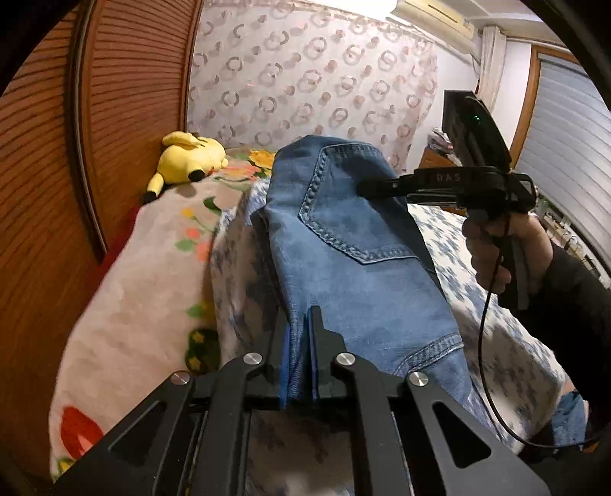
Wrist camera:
Input: For this image, determine the depth of the jeans at (355, 244). (in mm)
Output: 175 mm
Input: How far is the yellow plush toy at (189, 157) from me, looking through this camera (mm)?
Output: 729 mm
Input: Check whether the floral blanket at (153, 267) lies at a greater depth than the surface at (305, 436). Answer yes or no.
Output: yes
Input: Give me the depth of the surface at (143, 218). (in mm)
Output: 604 mm
Input: distance from camera to the surface at (325, 114) (mm)?
Output: 1737 mm
